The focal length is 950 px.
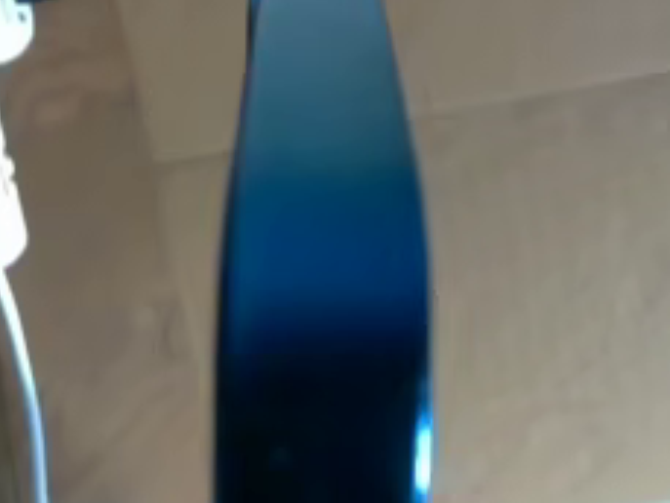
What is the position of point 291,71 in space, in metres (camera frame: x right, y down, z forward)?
(-0.004, -0.015, 0.077)

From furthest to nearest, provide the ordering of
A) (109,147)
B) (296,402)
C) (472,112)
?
(472,112), (109,147), (296,402)

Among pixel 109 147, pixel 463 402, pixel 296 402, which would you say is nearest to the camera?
pixel 296 402

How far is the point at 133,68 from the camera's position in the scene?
885 mm

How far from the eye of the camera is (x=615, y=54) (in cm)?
83.2

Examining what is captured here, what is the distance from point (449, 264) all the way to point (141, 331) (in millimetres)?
292

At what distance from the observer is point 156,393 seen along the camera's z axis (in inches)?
31.64

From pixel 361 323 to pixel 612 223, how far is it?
85.1 centimetres

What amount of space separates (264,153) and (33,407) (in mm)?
495

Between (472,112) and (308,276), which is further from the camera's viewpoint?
(472,112)

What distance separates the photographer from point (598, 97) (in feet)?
2.77

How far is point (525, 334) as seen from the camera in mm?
904

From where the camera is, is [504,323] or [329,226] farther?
[504,323]

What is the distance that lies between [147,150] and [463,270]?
1.048 ft

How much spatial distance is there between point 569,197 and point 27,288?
50.0cm

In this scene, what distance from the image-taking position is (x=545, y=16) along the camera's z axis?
2.726 ft

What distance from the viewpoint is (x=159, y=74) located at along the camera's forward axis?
34.82 inches

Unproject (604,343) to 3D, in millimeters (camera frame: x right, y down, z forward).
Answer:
(249, 85, 897)

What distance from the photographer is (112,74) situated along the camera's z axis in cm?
82.0

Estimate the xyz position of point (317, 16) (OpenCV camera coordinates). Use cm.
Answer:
(-0.2, -2.2, 8.8)

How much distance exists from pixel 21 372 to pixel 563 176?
52.7cm

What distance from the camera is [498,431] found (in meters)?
0.93

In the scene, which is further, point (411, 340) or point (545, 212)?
point (545, 212)
